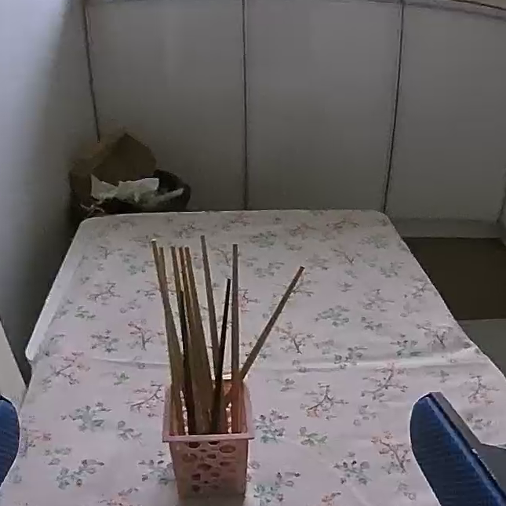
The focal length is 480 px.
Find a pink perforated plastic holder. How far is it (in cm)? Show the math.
Location: (210, 466)
Opposite edges: (164, 442), (249, 439)
Span in the image = √((249 − 164)² + (442 − 439)²) = 85 px
True span ≈ 7.3 cm
Distance = focal length × true span / span in the image = 480 × 7.3 / 85 = 41.2 cm
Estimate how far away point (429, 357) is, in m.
0.58
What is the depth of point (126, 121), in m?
1.23
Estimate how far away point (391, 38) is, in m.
1.07
